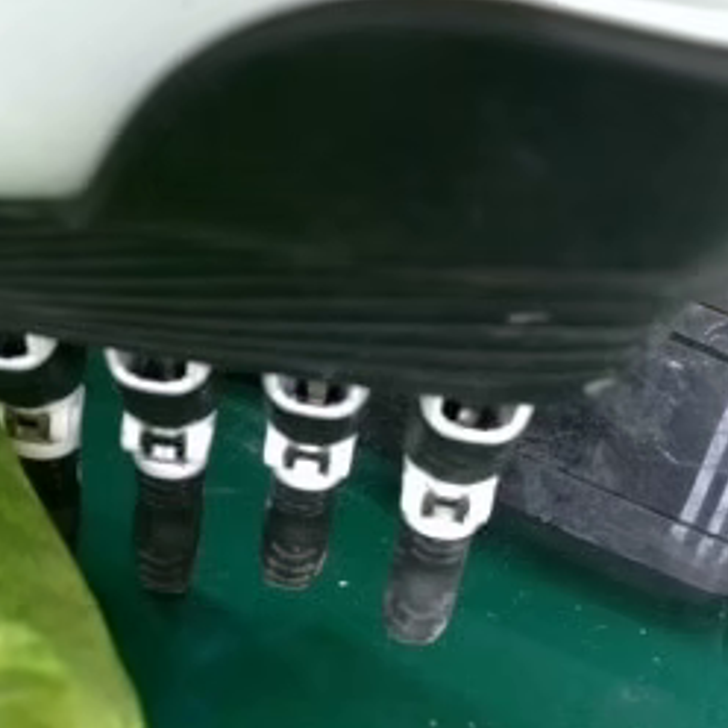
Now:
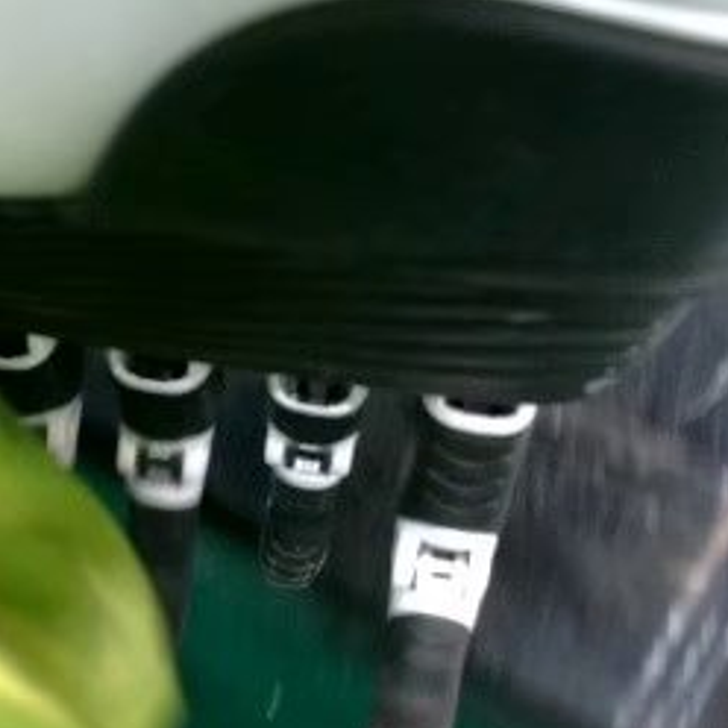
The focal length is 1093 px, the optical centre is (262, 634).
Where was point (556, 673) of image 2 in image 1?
[606, 521]
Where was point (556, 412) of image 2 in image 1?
hidden
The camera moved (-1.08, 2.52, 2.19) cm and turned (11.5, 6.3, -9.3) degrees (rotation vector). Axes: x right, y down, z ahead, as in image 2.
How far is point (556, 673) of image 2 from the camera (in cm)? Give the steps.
In image 1: (606, 521)
Lens distortion: too large to triangulate
Estimated depth ≈ 21.7 cm
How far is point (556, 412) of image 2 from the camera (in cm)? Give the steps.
In image 1: hidden, so can't triangulate
Estimated depth ≈ 20.6 cm
